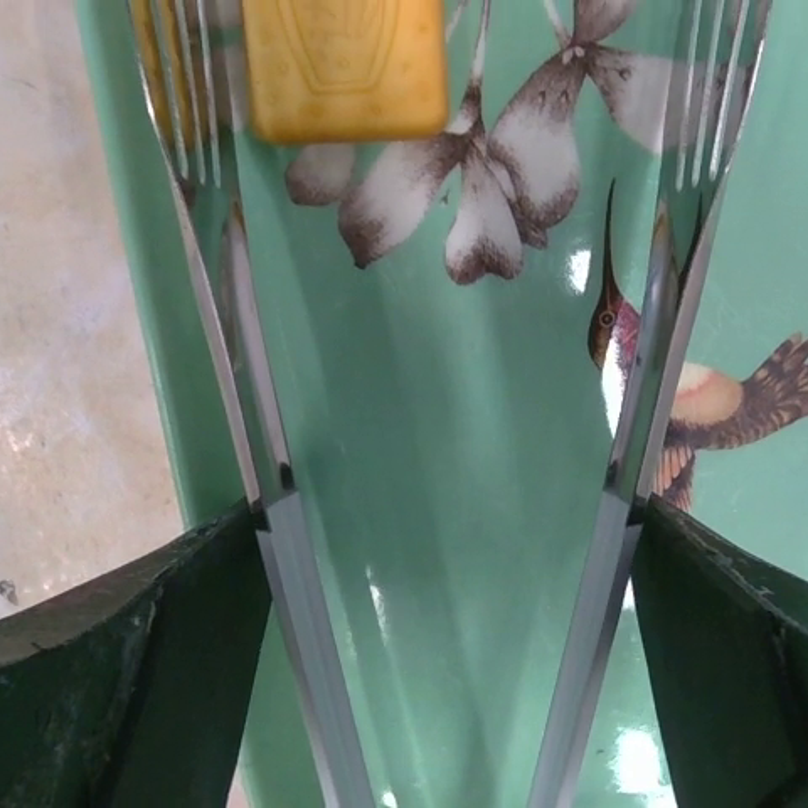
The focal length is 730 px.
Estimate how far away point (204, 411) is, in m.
0.153
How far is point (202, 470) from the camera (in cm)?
15.6
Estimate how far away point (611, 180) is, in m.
0.142
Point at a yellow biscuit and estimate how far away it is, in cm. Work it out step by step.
Pixel: (344, 54)
Opposite edges: (248, 73), (445, 66)
Size in the image = √((445 - 248)² + (73 - 66)²) = 197 px
Real size ≈ 3.4 cm
Depth = focal length × real size / size in the image = 730 × 3.4 / 197 = 12.6 cm
